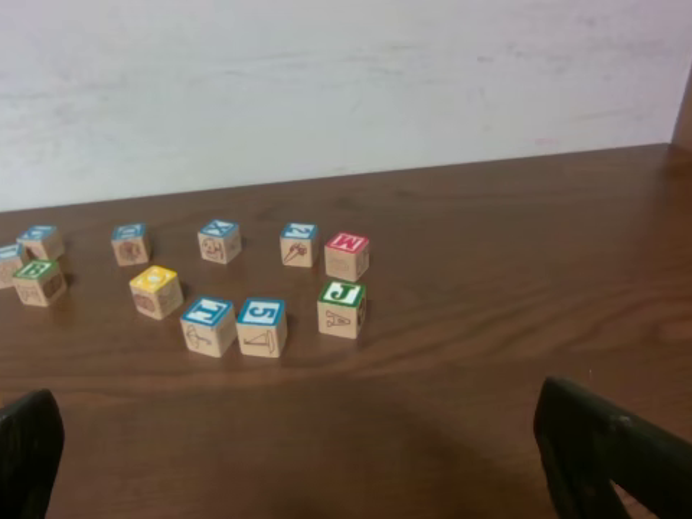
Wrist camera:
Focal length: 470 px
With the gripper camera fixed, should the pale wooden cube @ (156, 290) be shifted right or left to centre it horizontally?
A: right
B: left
A
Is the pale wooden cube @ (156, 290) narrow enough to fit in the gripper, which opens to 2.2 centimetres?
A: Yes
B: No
B
